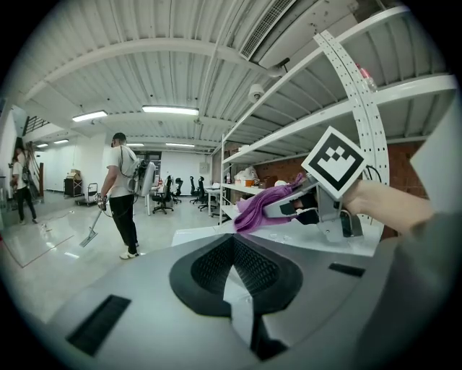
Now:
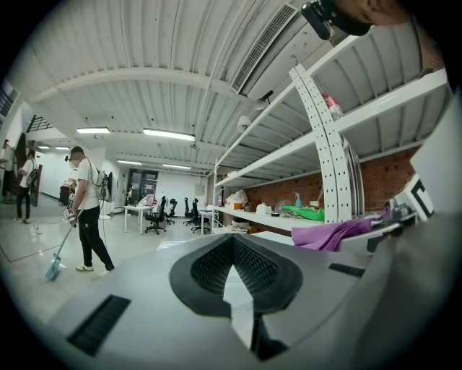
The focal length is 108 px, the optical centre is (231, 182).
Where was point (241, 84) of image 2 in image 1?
[252, 50]
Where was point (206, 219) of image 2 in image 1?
[212, 197]
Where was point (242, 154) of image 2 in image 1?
[253, 127]
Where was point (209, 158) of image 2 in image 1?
[214, 135]
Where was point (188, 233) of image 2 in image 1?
[195, 212]
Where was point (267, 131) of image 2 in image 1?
[284, 100]
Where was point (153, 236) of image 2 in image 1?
[161, 216]
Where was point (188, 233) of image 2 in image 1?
[195, 211]
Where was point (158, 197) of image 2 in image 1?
[163, 177]
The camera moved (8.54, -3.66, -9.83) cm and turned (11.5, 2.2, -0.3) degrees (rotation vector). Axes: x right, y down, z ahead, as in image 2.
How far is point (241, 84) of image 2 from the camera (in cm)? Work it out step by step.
Same point in image 1: (252, 50)
Lens distortion: too large to triangulate
Depth by eye ≈ 117.1 cm
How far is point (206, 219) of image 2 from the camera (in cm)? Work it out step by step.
Same point in image 1: (212, 197)
Lens distortion: small
Corrected for the turn = (212, 197) rotated by (-11.5, -2.2, 0.3) degrees = (206, 220)
Disparity in y = 220 − 219 = 1 px, too small to triangulate
Depth by eye ≈ 392.0 cm
